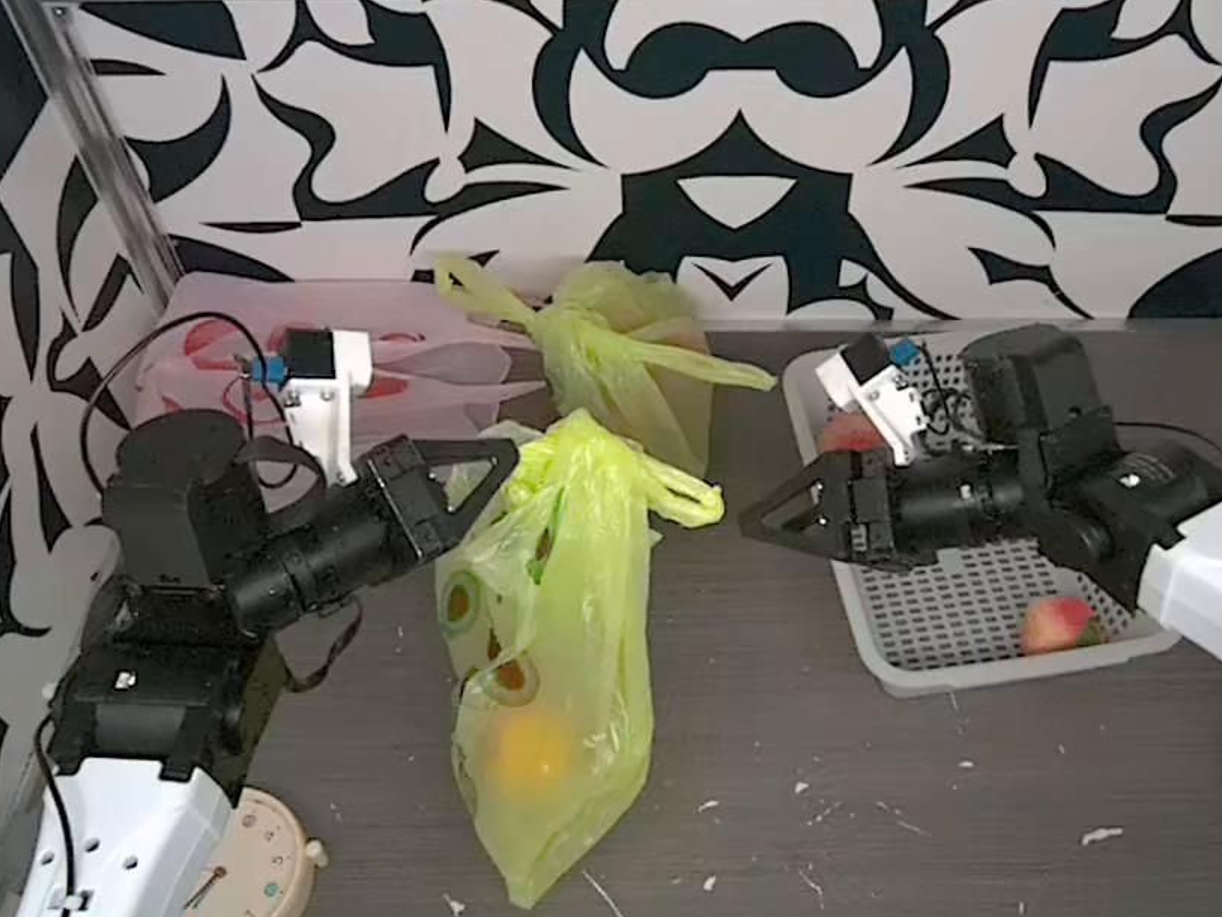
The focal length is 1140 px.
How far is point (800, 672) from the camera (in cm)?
97.3
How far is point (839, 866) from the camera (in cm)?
87.5
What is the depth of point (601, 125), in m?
1.081
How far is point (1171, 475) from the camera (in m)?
0.587
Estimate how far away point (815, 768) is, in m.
0.922
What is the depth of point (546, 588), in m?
0.682
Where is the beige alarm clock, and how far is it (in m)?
(260, 871), 0.840 m
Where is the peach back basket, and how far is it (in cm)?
(1051, 624), 93.0 cm
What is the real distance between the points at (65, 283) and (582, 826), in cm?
71.0
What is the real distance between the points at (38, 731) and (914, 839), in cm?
62.8
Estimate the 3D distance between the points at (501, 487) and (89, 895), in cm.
29.5
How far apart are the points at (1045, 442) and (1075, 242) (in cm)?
65.1
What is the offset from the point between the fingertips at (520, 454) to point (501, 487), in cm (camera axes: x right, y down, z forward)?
-0.9, 1.9, -1.3
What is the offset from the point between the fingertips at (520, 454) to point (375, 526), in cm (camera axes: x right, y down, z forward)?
-6.6, 3.7, -7.7
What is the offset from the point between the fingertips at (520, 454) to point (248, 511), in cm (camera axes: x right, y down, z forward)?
-11.0, 2.6, -13.8
